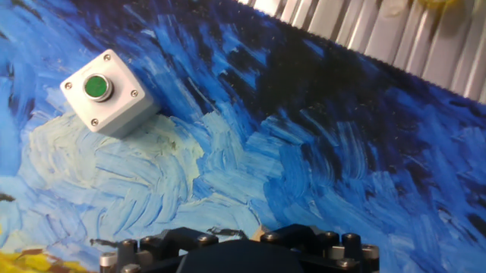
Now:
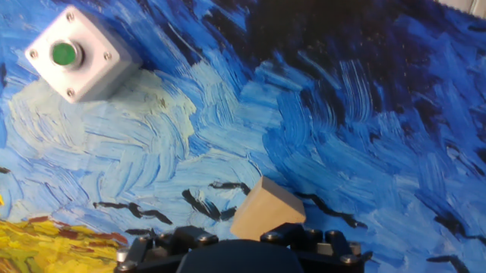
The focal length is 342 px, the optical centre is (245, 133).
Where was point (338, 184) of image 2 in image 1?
hidden
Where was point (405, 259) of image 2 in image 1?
out of view
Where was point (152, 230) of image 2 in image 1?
hidden
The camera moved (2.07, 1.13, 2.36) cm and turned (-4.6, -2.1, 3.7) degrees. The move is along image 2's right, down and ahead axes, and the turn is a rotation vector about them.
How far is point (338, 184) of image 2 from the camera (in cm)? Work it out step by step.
Match in image 1: hidden, so can't triangulate
Depth ≈ 40.0 cm
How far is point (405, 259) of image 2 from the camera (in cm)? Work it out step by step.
Match in image 1: out of view, so can't triangulate
Depth ≈ 40.5 cm
